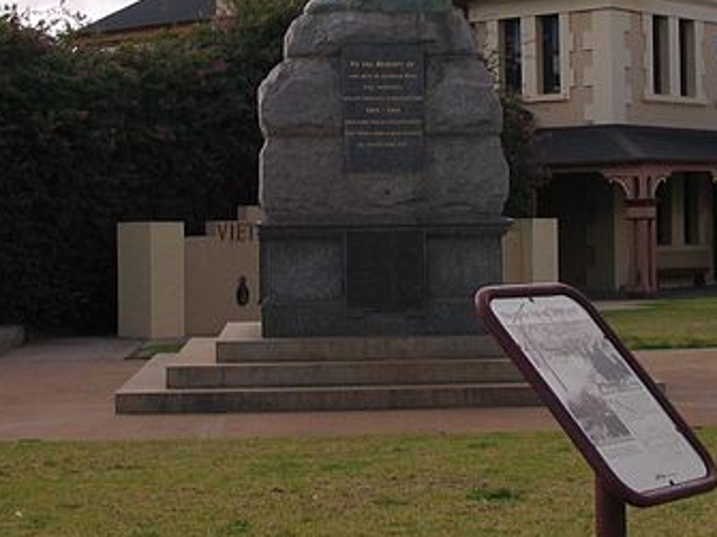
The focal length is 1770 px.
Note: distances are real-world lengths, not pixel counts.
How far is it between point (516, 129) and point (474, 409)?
18466 millimetres

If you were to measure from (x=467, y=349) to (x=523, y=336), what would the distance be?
9.01 metres

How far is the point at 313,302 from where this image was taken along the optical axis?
581 inches

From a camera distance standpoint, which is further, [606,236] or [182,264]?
[606,236]

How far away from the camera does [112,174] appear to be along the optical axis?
26280 mm

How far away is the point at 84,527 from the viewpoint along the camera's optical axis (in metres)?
8.06

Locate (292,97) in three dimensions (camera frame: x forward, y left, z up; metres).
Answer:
(14.94, 0.56, 1.44)

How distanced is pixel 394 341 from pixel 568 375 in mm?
9017

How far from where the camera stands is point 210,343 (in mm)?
15944

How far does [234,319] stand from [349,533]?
17.9 meters

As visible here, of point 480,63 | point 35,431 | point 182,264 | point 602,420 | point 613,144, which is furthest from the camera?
point 613,144

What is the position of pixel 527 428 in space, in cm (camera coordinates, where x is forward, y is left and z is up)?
(1193, -114, -108)

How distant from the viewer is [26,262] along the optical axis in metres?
25.1

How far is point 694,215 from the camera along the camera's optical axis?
41.4 meters

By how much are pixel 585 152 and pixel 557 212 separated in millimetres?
3832

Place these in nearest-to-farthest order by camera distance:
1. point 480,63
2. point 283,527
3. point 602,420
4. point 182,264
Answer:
point 602,420, point 283,527, point 480,63, point 182,264

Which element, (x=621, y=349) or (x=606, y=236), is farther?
(x=606, y=236)

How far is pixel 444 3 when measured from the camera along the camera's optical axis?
15213mm

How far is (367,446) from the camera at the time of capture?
10970 millimetres

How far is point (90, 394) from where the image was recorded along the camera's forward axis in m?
15.6

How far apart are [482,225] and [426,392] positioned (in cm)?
189

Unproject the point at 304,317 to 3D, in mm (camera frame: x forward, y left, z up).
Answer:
(14755, 436, -402)

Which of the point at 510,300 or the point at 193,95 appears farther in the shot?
the point at 193,95
